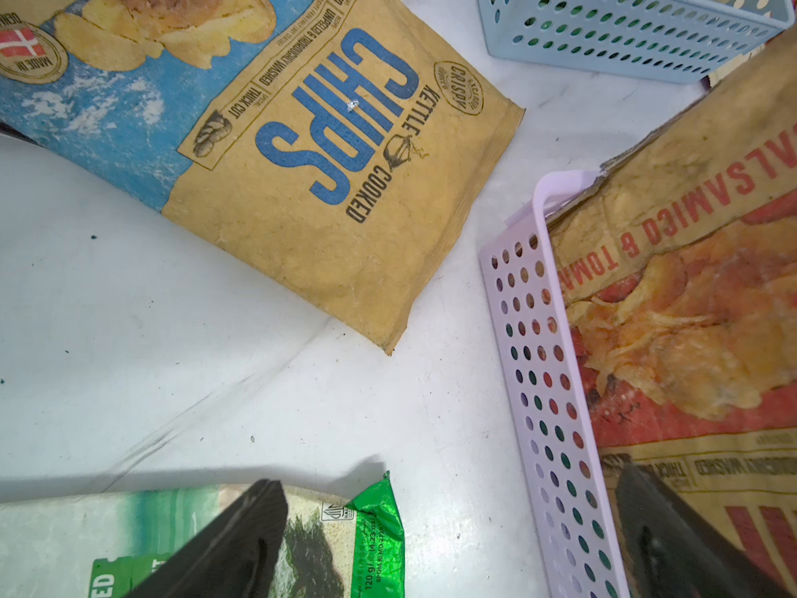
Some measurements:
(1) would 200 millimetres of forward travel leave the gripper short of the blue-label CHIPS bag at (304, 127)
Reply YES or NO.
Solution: NO
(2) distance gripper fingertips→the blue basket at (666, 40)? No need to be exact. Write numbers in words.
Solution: three hundred seventy-eight millimetres
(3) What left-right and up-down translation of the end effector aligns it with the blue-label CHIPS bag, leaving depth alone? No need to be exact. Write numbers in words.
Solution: seventy-three millimetres to the left, then eighty-four millimetres up
